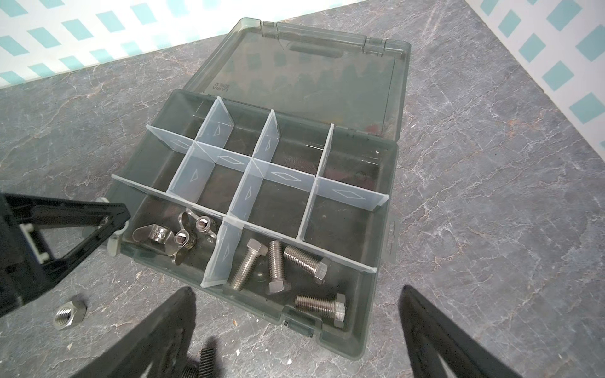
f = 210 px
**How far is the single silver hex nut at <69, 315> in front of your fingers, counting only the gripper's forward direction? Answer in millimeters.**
Roughly 87 mm.

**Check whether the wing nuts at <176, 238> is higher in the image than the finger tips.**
Yes.

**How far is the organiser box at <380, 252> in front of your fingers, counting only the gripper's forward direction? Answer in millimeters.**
Roughly 84 mm.

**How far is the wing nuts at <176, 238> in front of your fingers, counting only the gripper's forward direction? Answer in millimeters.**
Roughly 129 mm.

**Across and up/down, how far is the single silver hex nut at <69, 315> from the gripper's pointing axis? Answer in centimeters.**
Move 25.0 cm left and 14.3 cm down.

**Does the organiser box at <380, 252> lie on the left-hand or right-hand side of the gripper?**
Going by the photo, right.

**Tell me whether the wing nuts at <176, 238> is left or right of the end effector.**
I'd say left.

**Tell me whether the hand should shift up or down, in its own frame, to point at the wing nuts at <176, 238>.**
Move the gripper down.

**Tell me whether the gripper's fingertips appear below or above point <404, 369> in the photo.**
In the photo, the gripper's fingertips are above point <404, 369>.

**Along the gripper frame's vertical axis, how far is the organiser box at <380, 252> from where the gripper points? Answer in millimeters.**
You'd move 55 mm down.

